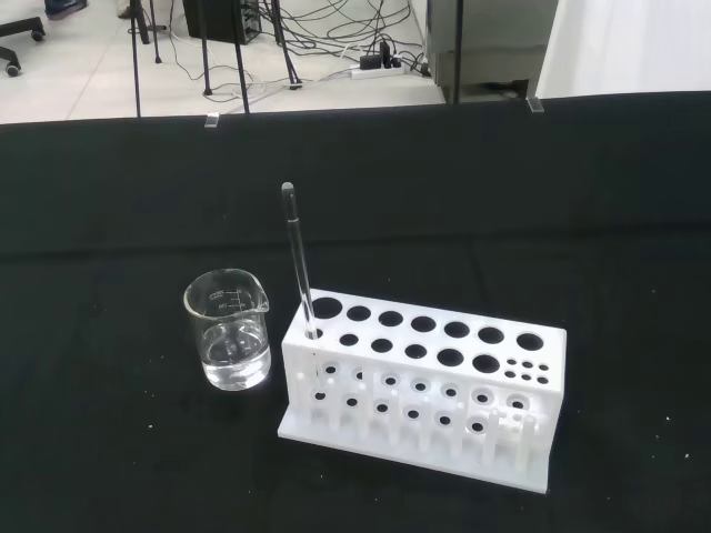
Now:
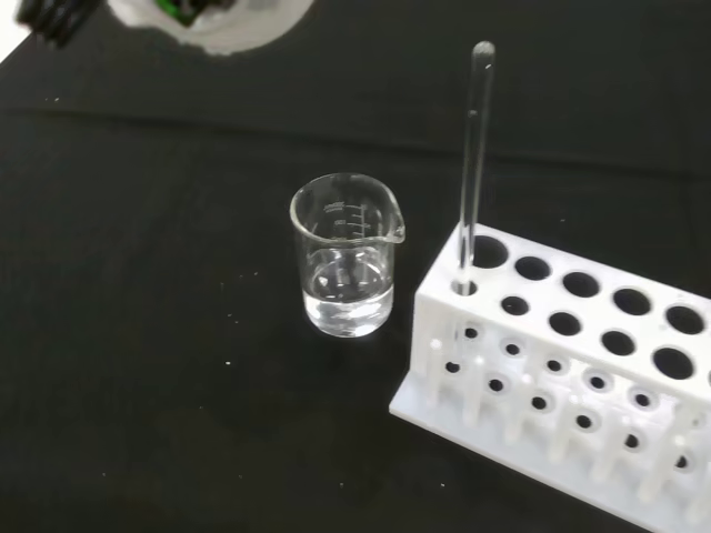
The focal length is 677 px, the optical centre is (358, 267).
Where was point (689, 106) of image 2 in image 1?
[468, 186]
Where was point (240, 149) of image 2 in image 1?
[134, 264]
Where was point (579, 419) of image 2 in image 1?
[410, 413]
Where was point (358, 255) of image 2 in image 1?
[241, 329]
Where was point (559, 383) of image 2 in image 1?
[394, 392]
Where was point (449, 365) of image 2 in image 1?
[317, 395]
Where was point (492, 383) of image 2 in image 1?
[349, 401]
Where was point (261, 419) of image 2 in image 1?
[183, 459]
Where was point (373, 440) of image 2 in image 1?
[269, 457]
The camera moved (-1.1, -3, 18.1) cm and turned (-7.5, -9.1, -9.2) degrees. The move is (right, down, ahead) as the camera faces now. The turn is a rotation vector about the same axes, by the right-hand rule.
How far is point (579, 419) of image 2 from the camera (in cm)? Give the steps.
Same point in image 1: (410, 413)
Lens distortion: small
Without the rotation = (410, 413) rotated by (7.5, 9.1, 9.2) degrees = (501, 340)
Disparity in y = 340 - 419 = -79 px
Pixels from centre = 340 - 267 = 73 px
Depth = (focal length × move down - pixels from centre × move ahead) / disparity = (677 × (-3) - 73 × 18.1) / (-79) = (-2031 - 1321.3) / (-79) = -3352.3 / (-79) = 42.4 cm
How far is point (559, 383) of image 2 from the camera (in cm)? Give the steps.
Same point in image 1: (394, 392)
Lens distortion: small
Without the rotation = (394, 392) rotated by (7.5, 9.1, 9.2) degrees = (488, 317)
Disparity in x = 488 - 559 = -71 px
Pixels from centre = 488 - 358 = 130 px
Depth = (focal length × move right - pixels from centre × move ahead) / disparity = (677 × (-1.1) - 130 × 18.1) / (-71) = (-744.7 - 2353) / (-71) = -3097.7 / (-71) = 43.6 cm
